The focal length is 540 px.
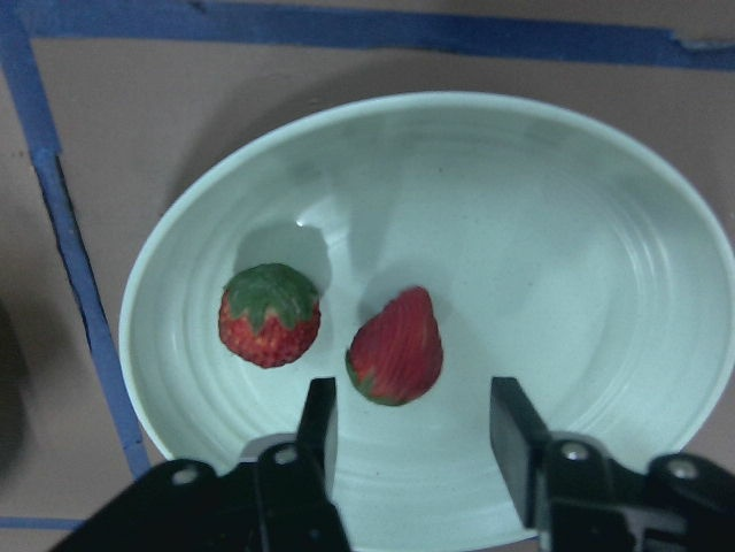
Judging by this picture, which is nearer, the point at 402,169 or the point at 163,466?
the point at 163,466

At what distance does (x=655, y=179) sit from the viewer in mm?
140

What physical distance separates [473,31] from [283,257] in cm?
8.4

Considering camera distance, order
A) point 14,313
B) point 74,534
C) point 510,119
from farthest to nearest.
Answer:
point 14,313 → point 510,119 → point 74,534

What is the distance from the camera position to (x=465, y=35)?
5.46 inches

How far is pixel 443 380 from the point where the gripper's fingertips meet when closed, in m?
0.045

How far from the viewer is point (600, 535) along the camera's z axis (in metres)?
0.078

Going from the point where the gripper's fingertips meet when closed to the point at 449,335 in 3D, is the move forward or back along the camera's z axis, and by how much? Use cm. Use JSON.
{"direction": "forward", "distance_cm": 3.0}

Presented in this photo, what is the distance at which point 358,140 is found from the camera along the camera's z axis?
13.9 centimetres

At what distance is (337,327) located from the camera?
0.187 m

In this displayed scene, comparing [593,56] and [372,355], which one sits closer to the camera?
[593,56]

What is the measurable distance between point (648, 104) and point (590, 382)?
102 millimetres

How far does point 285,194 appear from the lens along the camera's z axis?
15.1 centimetres

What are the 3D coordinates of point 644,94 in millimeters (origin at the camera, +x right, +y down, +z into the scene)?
(74, -50, 149)

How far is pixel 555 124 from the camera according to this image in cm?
13.1

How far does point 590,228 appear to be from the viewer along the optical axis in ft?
0.530

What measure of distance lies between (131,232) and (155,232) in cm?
3.6

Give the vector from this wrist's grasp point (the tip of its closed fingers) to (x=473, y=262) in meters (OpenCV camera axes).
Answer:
(0.020, -0.042, 0.013)

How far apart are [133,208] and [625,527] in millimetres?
153

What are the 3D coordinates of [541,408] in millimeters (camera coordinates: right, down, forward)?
(65, 53, 210)

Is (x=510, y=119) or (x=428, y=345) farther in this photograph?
(x=428, y=345)

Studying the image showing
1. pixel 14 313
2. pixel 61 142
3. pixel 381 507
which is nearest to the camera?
pixel 61 142

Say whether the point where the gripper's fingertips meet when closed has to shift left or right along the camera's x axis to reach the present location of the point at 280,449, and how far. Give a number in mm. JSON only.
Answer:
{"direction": "left", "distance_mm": 31}

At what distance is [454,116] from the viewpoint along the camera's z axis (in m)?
0.132

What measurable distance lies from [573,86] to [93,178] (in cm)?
14.1

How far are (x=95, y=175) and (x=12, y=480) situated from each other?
17.3cm

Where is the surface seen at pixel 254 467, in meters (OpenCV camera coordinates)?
(-0.024, 0.038, 0.106)
